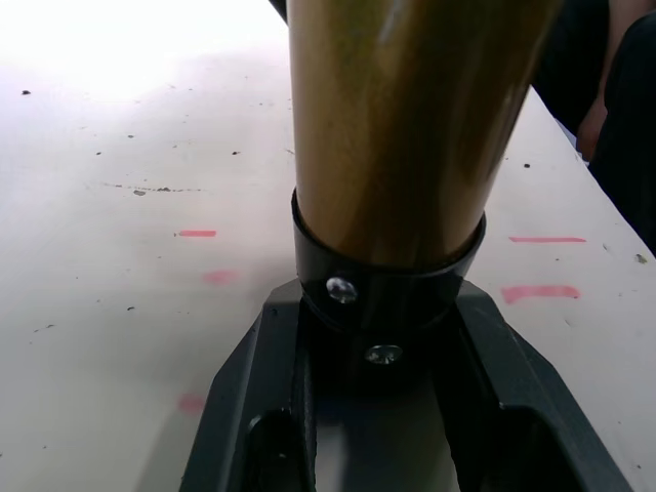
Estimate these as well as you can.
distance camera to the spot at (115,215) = 12.4 centimeters.
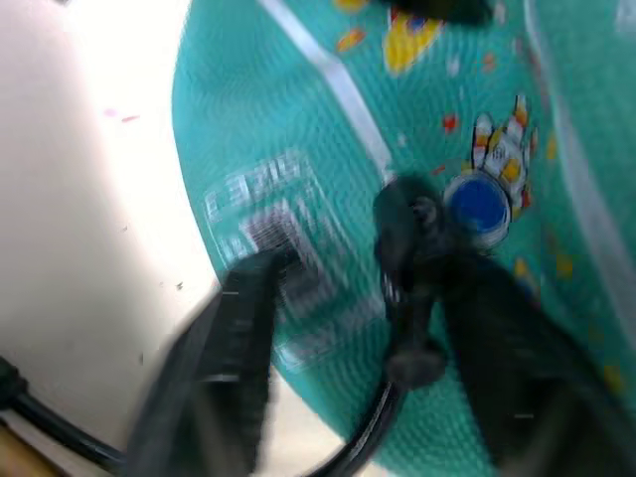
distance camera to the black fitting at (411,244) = 7.8 centimeters.
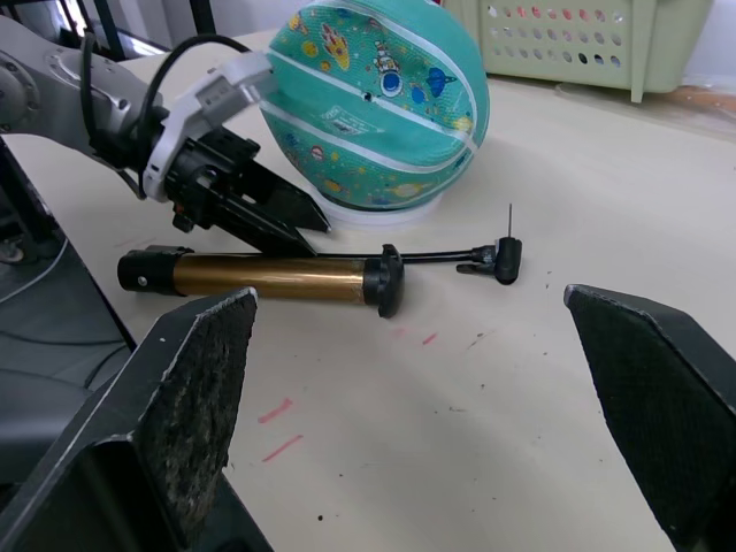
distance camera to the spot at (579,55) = 52.5 centimeters.
